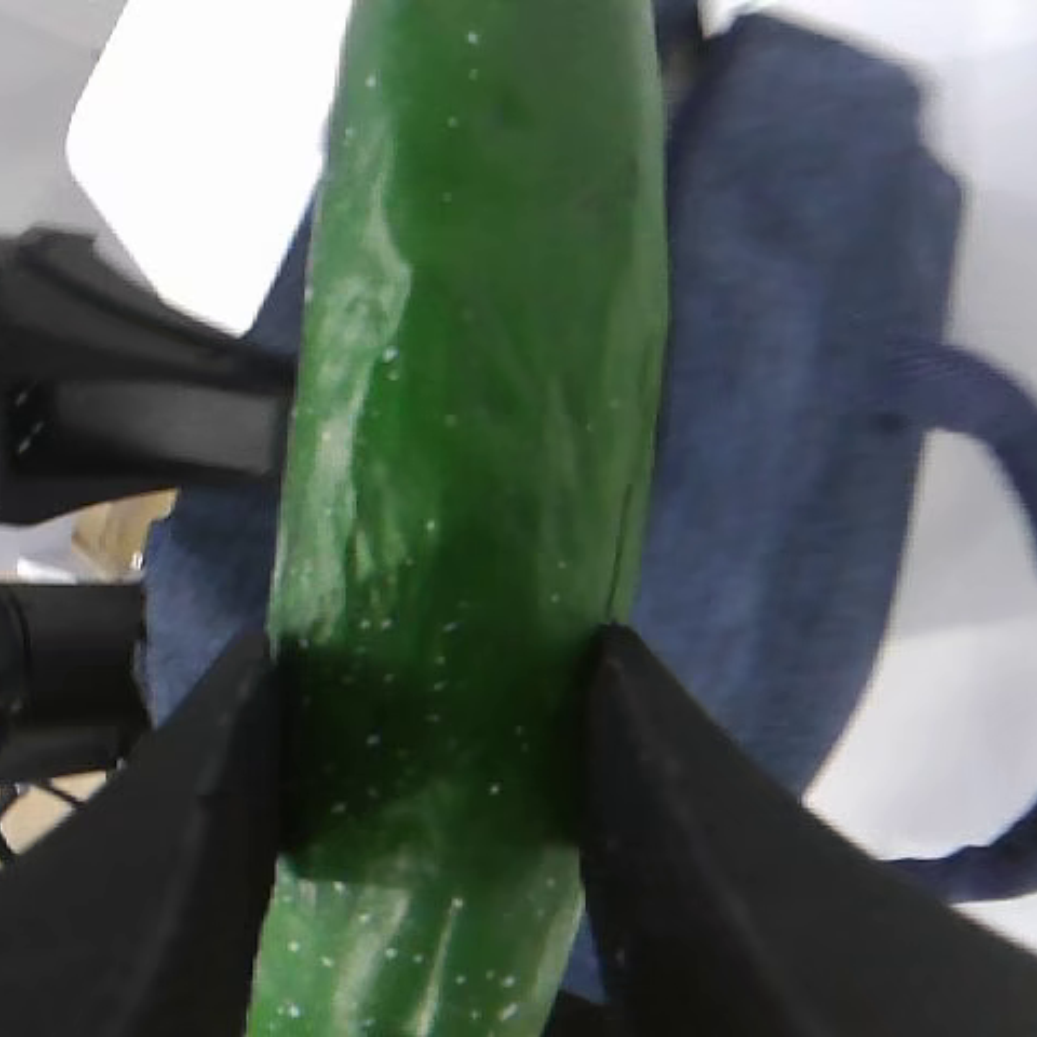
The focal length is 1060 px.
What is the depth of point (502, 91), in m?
0.104
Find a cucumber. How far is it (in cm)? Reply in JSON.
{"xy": [480, 398], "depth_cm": 10.5}
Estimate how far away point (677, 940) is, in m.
0.077
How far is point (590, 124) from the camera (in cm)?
10.7
